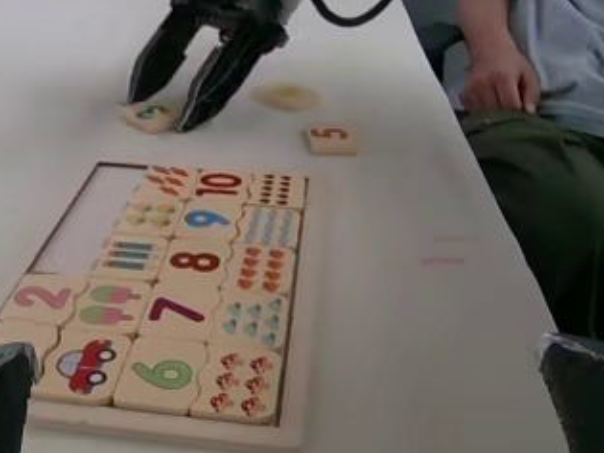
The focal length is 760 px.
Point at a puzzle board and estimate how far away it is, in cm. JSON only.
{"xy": [162, 304], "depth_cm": 29.4}
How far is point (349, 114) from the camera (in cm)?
47.8
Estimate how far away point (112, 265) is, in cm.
31.7
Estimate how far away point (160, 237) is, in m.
0.338
